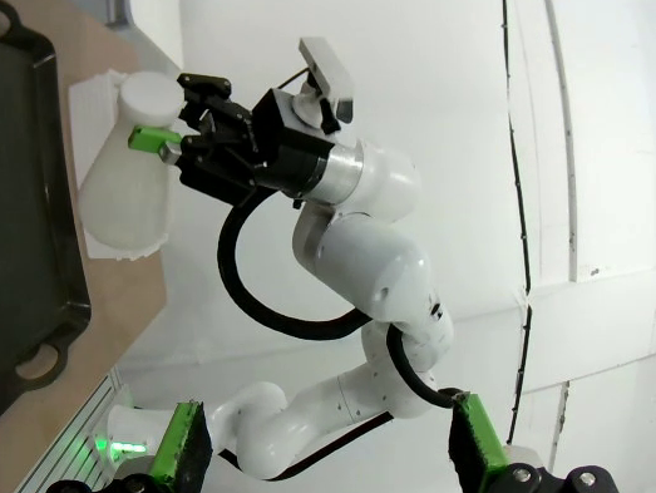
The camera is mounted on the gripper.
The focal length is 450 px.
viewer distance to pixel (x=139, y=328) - 0.788 m
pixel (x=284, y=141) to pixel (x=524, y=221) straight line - 1.316 m
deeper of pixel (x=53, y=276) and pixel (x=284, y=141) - Pixel (x=53, y=276)
